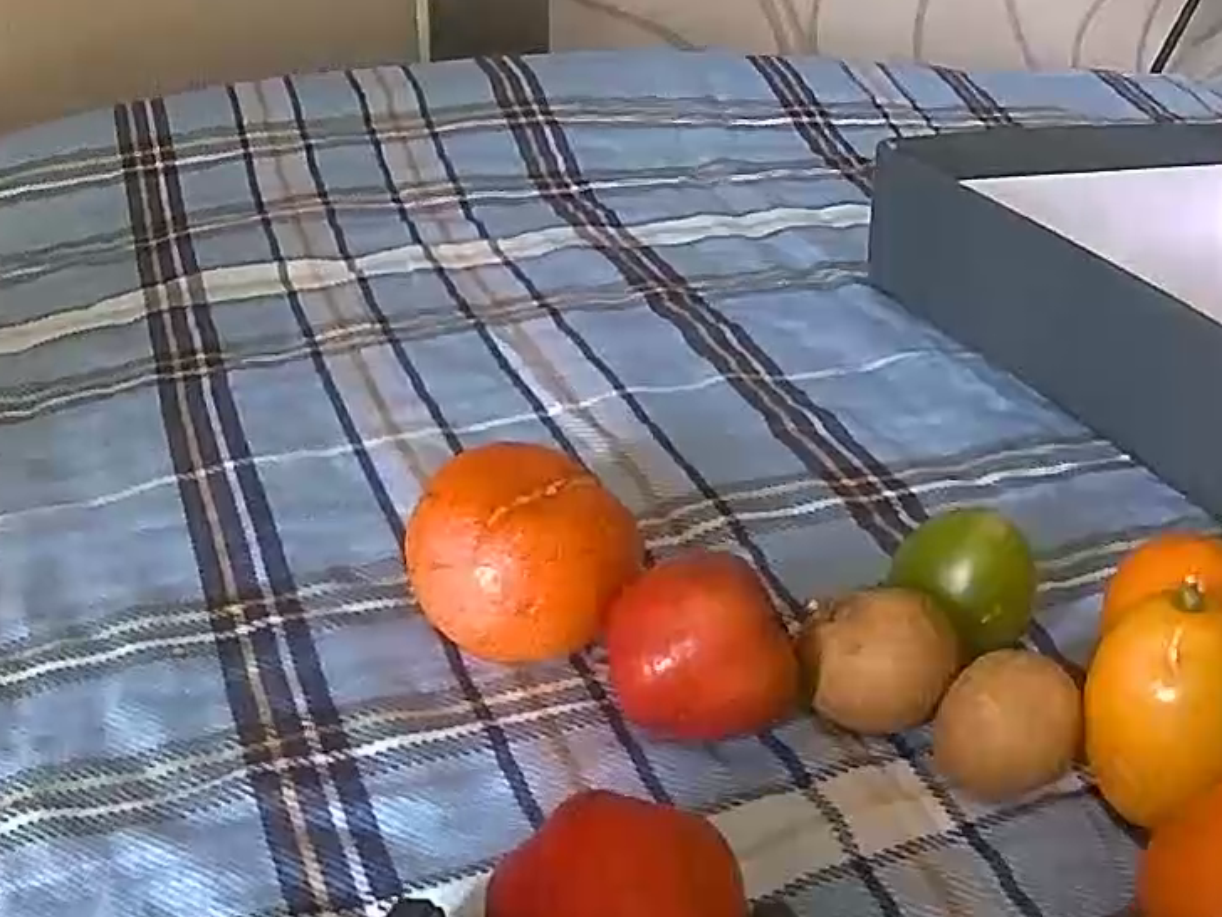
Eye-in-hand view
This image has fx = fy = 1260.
Q: How far away does the small orange at (517,546) sit from the point where this was shot? Measure in centimetres.
A: 19.7 cm
Q: What's the minimum gripper opening that fits around the small orange at (517,546)? Measure in centimetres.
A: 3.6 cm
